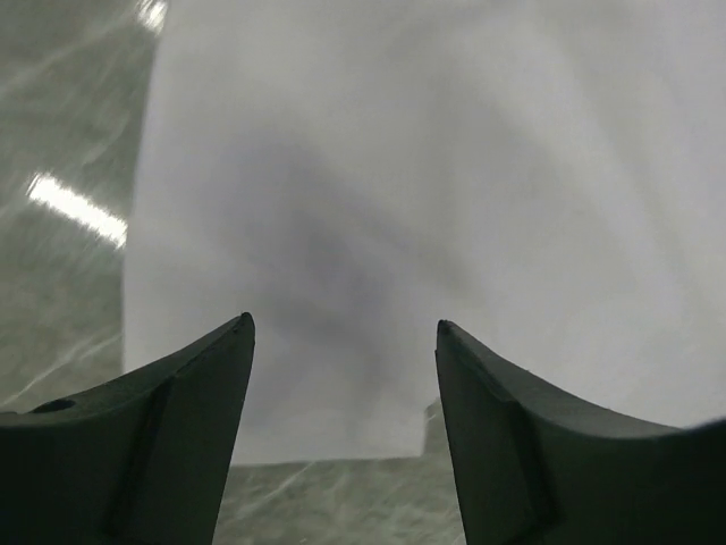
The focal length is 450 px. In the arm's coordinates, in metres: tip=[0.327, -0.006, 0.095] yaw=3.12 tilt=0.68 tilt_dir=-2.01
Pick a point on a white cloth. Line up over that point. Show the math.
White cloth: at (366, 170)
Where the gripper would land: (300, 269)
Offset right in the picture ≈ 0.034 m
Offset up in the picture ≈ 0.049 m
Picture right, in the arm's axes = (cos(yaw), sin(yaw)) = (cos(3.12), sin(3.12)) = (-1.000, 0.022)
Picture up, in the arm's axes = (-sin(yaw), cos(yaw)) = (-0.022, -1.000)
Move = offset right * picture right + offset up * picture up = 0.034 * (-1.000, 0.022) + 0.049 * (-0.022, -1.000) = (-0.035, -0.048) m
Target = tip + move = (0.327, -0.006) + (-0.035, -0.048) = (0.292, -0.054) m
Length of the move = sqrt((-0.035)^2 + (-0.048)^2) = 0.059 m
Lined up to begin with (within 0.02 m)? 0.059 >= 0.02, so no
